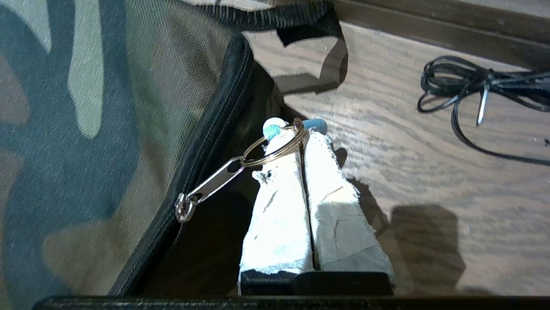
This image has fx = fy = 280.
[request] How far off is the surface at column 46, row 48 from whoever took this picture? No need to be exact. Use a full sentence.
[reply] In this image, the depth of the surface at column 46, row 48 is roughly 15 cm.
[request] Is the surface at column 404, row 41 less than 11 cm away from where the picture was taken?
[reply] No
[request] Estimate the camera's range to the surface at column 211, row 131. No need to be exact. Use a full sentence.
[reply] The surface at column 211, row 131 appears at a camera distance of 12 cm.
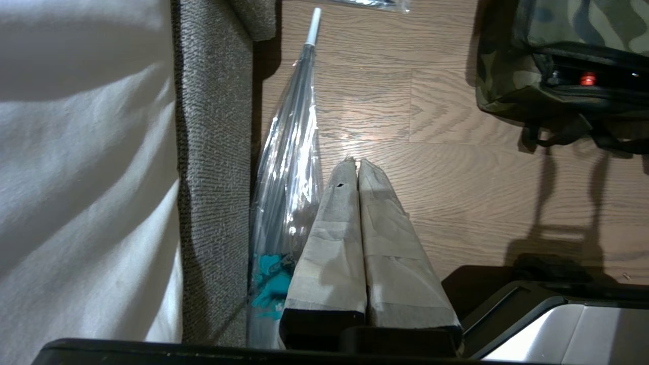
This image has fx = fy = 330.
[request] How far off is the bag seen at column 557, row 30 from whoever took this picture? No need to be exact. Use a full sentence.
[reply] In this image, the depth of the bag seen at column 557, row 30 is roughly 41 cm.
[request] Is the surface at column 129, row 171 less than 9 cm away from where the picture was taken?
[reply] No
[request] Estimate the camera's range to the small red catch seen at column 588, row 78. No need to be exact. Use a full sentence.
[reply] The small red catch seen at column 588, row 78 appears at a camera distance of 42 cm.
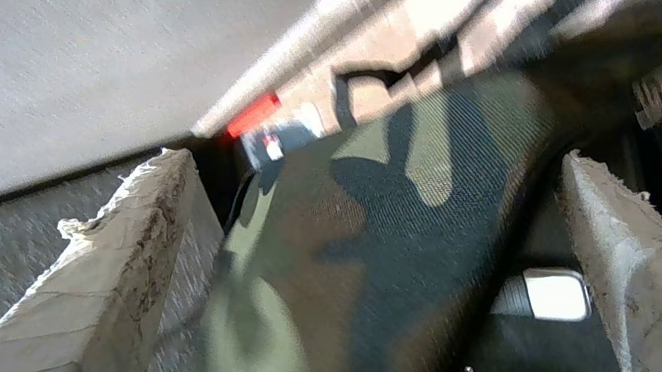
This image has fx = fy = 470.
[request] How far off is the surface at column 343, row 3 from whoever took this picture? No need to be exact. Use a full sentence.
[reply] In this image, the depth of the surface at column 343, row 3 is roughly 43 cm.
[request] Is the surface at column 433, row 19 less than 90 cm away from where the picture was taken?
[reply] Yes
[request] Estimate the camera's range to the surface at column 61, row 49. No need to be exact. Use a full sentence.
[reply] The surface at column 61, row 49 appears at a camera distance of 31 cm.
